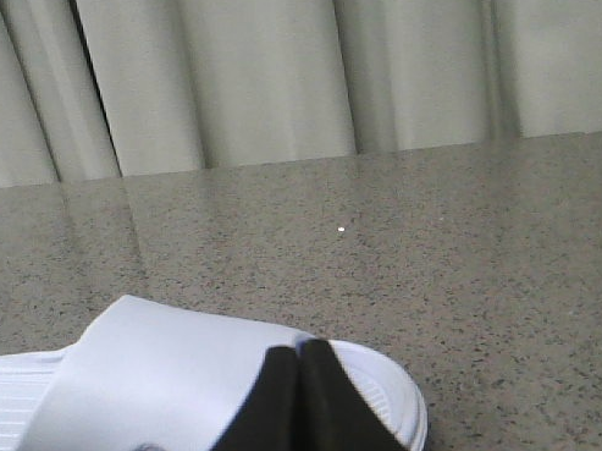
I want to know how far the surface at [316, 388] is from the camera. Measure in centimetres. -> about 9.3 cm
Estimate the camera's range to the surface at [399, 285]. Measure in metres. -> about 0.348 m
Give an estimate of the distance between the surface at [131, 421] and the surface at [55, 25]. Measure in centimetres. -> about 52.8 cm
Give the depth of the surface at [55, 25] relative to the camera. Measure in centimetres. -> about 60.6 cm
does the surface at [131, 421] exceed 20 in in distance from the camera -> no
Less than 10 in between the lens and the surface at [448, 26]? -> no
